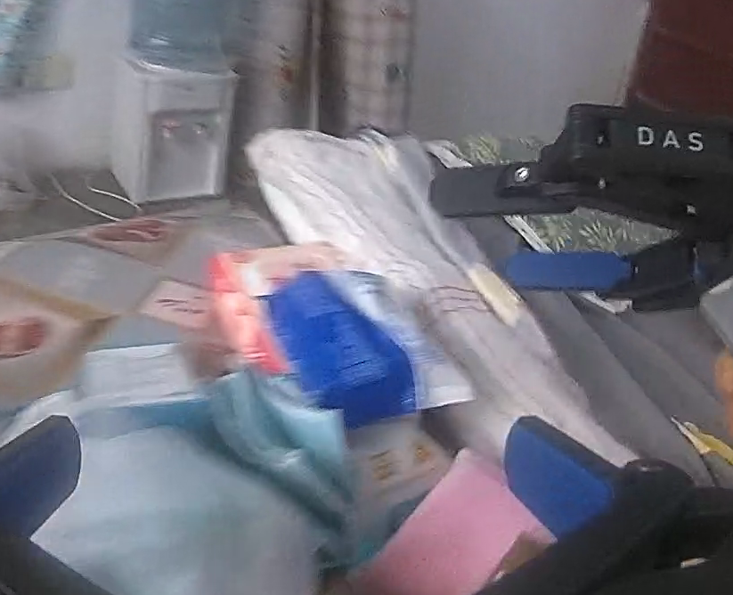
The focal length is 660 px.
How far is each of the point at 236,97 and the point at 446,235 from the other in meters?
1.394

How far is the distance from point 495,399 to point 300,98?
1.623 meters

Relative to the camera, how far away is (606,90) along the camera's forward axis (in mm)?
2928

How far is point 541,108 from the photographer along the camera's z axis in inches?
107.75

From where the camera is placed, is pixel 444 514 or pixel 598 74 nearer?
pixel 444 514

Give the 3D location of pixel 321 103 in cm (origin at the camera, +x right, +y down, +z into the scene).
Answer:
(-13.3, -60.1, 202.9)

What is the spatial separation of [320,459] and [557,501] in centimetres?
25.6

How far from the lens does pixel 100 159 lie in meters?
1.853

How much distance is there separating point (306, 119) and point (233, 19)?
385 millimetres

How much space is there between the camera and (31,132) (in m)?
1.695

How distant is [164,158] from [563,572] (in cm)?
178.5

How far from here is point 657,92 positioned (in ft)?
9.353

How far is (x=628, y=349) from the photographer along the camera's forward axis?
558 millimetres

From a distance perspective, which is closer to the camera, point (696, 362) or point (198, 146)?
point (696, 362)

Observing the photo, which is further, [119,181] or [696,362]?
[119,181]

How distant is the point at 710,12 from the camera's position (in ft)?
8.281

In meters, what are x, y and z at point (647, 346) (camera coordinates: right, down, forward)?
(0.256, 0.046, 0.573)

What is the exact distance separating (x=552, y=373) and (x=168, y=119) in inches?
57.29

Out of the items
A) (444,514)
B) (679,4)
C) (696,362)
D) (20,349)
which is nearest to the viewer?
(444,514)

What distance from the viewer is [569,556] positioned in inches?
2.99

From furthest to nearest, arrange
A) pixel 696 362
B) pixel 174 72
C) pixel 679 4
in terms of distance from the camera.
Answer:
pixel 679 4 → pixel 174 72 → pixel 696 362

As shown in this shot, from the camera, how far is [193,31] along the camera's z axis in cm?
161.3

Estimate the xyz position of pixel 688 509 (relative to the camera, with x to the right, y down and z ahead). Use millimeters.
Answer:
(47, 31, 87)
